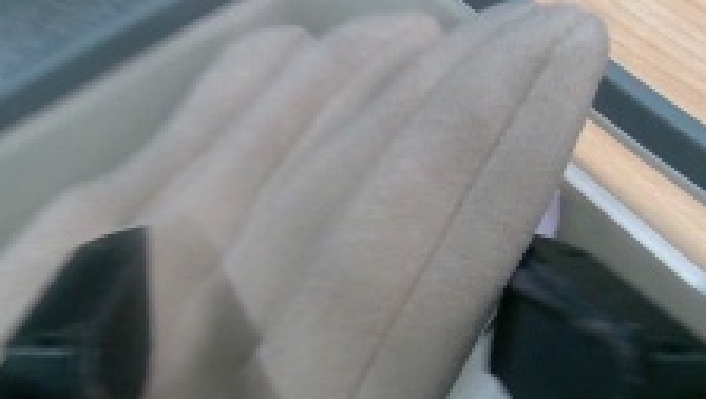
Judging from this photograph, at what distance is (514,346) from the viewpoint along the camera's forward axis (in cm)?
9.4

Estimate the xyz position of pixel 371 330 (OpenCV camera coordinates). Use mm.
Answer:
(2, 17, 89)

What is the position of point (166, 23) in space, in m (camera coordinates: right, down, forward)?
(-0.048, -0.045, 0.175)

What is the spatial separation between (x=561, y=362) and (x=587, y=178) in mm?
103

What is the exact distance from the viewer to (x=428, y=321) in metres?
0.090

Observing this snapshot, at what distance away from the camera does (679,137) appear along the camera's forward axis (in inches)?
5.72

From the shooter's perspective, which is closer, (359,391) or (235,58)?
(359,391)

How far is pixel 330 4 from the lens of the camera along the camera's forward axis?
19.3 centimetres

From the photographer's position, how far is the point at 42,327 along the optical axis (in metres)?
0.071

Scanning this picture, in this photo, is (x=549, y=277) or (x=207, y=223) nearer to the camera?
(x=549, y=277)

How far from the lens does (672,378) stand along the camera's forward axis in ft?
0.239

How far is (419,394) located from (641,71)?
0.222 metres

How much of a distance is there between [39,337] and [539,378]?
2.37 inches

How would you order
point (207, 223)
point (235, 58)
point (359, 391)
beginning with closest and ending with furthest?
point (359, 391) → point (207, 223) → point (235, 58)

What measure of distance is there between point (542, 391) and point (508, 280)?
0.62 inches

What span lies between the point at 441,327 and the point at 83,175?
123 millimetres

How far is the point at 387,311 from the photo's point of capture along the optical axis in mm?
90

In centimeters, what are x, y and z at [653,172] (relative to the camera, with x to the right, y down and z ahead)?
(6.2, -0.5, 15.6)

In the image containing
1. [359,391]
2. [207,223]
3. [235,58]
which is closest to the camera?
[359,391]

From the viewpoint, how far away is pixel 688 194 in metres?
0.151

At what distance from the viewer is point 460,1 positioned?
7.32 inches
